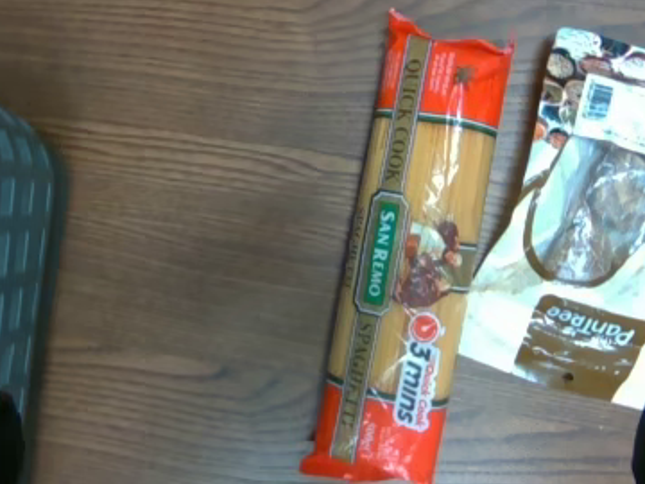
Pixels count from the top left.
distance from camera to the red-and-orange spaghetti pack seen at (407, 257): 0.369 m.
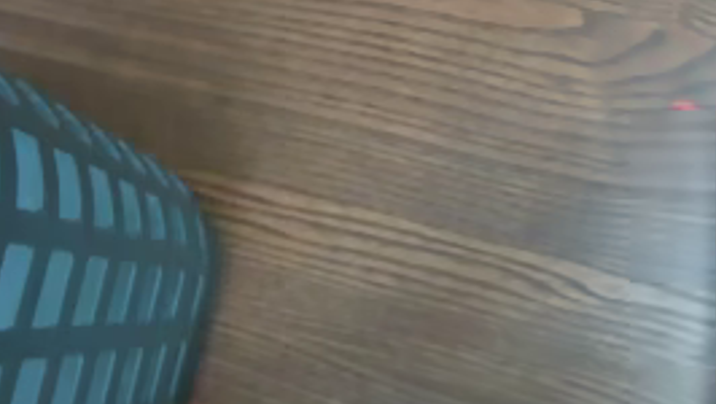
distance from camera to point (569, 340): 0.410 m.
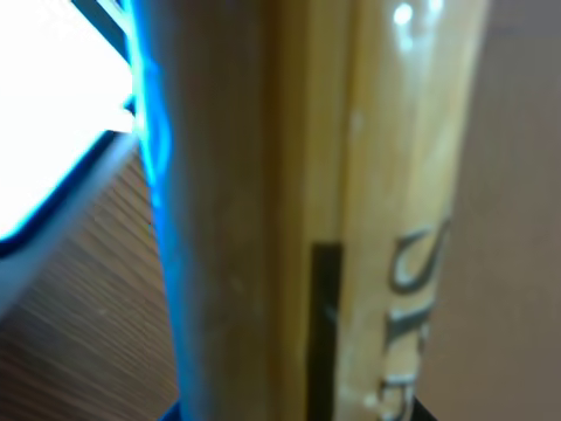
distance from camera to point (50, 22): 0.117 m.
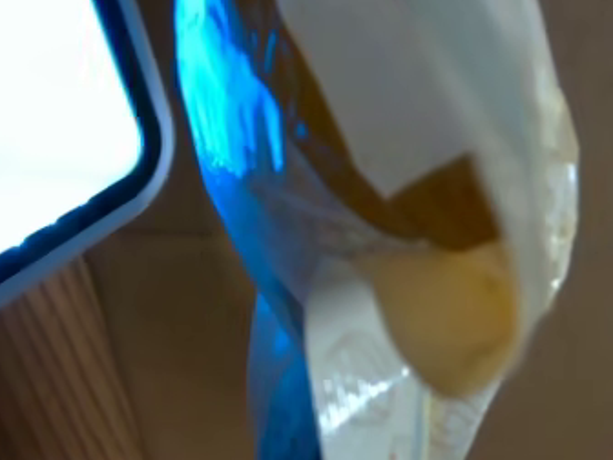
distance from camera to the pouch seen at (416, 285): 0.070 m.
